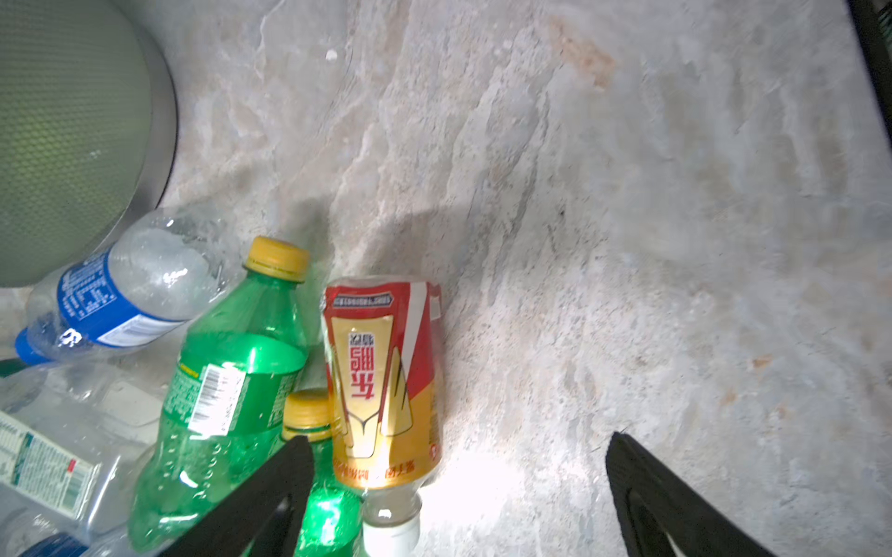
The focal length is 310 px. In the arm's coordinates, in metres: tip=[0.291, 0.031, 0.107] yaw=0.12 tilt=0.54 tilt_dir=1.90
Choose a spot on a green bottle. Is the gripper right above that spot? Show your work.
Green bottle: pixel (332, 519)
Where the gripper would land: (474, 370)
Gap right in the image ≈ -0.072 m
Gap up in the image ≈ -0.063 m
Image right, in the arm's axes = (cos(yaw), sin(yaw)) = (cos(0.12), sin(0.12)) = (0.993, 0.120)
Image up, in the arm's axes = (-sin(yaw), cos(yaw)) = (-0.120, 0.993)
Move = gap right × image right + gap up × image up = -0.072 × (0.993, 0.120) + (-0.063) × (-0.120, 0.993) = (-0.064, -0.071) m
New position = tip + move = (0.291, 0.031) + (-0.064, -0.071) = (0.227, -0.040) m
Distance to move = √((-0.064)² + (-0.071)²) = 0.096 m
Lined up (within 0.02 m)? 0.096 ≥ 0.02, so no
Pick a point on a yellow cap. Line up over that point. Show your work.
Yellow cap: pixel (277, 258)
Where the gripper would land: (474, 370)
Gap right in the image ≈ -0.105 m
Gap up in the image ≈ 0.064 m
Image right, in the arm's axes = (cos(yaw), sin(yaw)) = (cos(0.12), sin(0.12)) = (0.993, 0.120)
Image up, in the arm's axes = (-sin(yaw), cos(yaw)) = (-0.120, 0.993)
Move = gap right × image right + gap up × image up = -0.105 × (0.993, 0.120) + 0.064 × (-0.120, 0.993) = (-0.112, 0.051) m
New position = tip + move = (0.291, 0.031) + (-0.112, 0.051) = (0.179, 0.082) m
Distance to move = √((-0.112)² + 0.051²) = 0.123 m
Lined up before moving (within 0.02 m)? 0.123 ≥ 0.02, so no
